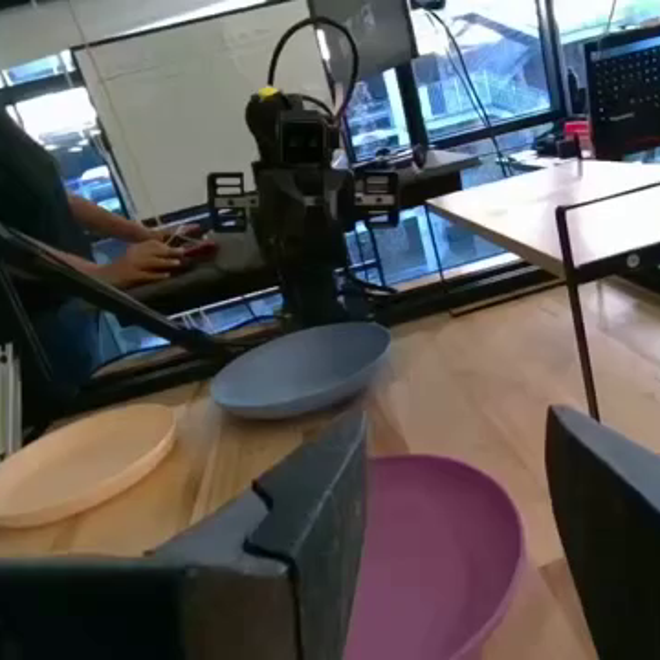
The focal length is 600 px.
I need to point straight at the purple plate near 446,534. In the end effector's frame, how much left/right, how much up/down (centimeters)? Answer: right: 1.7 centimeters and down: 18.8 centimeters
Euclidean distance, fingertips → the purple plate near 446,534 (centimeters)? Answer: 27.6 centimeters
